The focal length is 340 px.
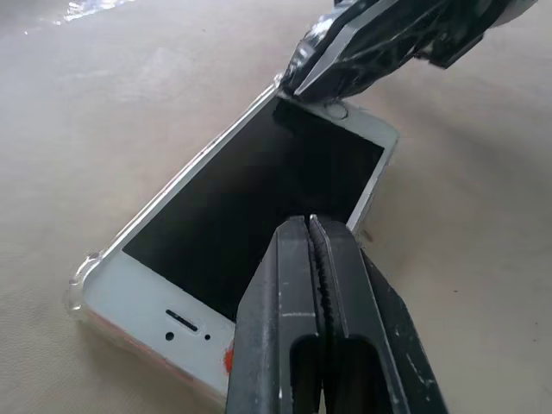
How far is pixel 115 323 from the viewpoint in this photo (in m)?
0.087

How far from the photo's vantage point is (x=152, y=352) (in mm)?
87

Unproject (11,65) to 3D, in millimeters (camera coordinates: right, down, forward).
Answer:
(-118, -64, 149)

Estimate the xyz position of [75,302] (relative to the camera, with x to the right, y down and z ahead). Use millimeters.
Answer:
(-56, 26, 93)

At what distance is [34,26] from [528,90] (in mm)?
295

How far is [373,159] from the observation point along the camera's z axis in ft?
0.465

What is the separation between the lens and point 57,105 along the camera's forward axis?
139 mm

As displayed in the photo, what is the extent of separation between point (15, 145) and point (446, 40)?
6.94 inches

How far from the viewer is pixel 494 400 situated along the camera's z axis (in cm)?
9.8

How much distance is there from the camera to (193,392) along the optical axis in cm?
8.9

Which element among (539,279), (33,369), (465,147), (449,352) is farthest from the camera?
(465,147)

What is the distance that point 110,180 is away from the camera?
4.83 inches

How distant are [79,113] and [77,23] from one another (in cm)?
7.5

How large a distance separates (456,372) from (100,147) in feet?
0.479

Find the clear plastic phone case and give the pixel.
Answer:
(80, 277)

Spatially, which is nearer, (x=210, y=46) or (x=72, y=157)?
(x=72, y=157)

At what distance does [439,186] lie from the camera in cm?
15.3

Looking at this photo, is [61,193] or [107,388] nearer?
[107,388]
